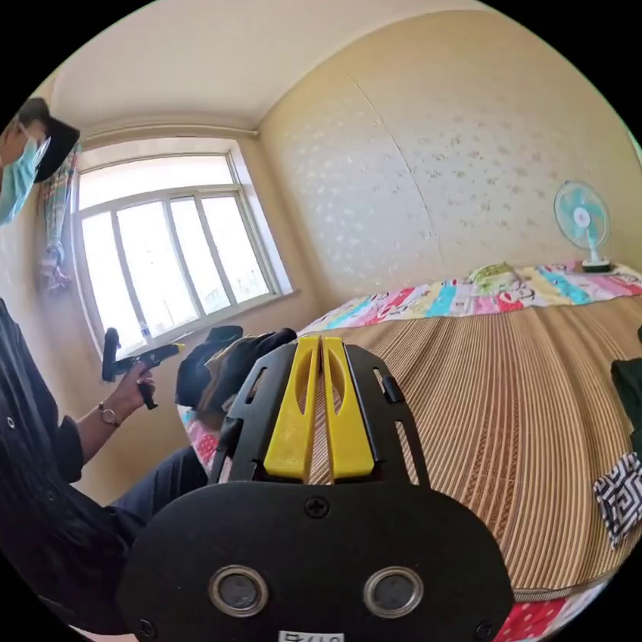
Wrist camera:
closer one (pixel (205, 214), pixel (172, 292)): pixel (172, 292)
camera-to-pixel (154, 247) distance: 1.34 metres
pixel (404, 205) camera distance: 1.32 metres
